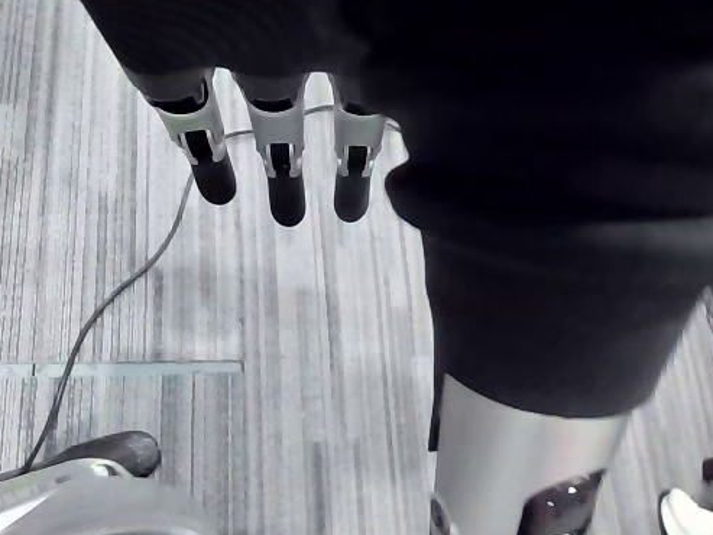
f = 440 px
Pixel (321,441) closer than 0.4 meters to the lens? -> no
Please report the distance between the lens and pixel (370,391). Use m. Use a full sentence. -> In camera coordinates, pixel (370,391) has a depth of 0.719 meters.
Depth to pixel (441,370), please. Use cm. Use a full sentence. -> The depth of pixel (441,370) is 9.9 centimeters.
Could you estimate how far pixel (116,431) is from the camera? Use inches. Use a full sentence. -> The camera is separated from pixel (116,431) by 21.6 inches.
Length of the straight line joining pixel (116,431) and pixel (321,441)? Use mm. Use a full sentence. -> Measured in 3D, the distance from pixel (116,431) to pixel (321,441) is 276 millimeters.
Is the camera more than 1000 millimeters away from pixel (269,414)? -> no
